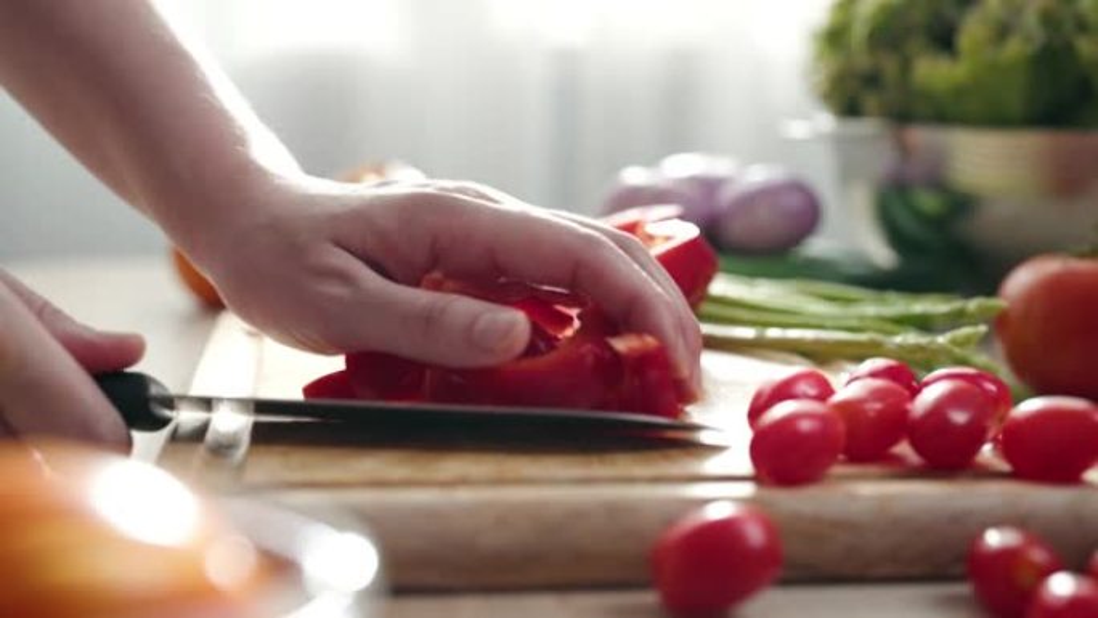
How far is it from the red cherry tomato at (x=797, y=442) over to the red onion at (x=764, y=212)? 61.1 cm.
Is the breadth of the red onion at (x=764, y=212) smaller than 3.1 cm? True or false? False.
Let me know whether the red cherry tomato at (x=797, y=442) exceeds 5 cm in width. True or false? False.
Depth reading at the red cherry tomato at (x=797, y=442)? 84.4 cm.
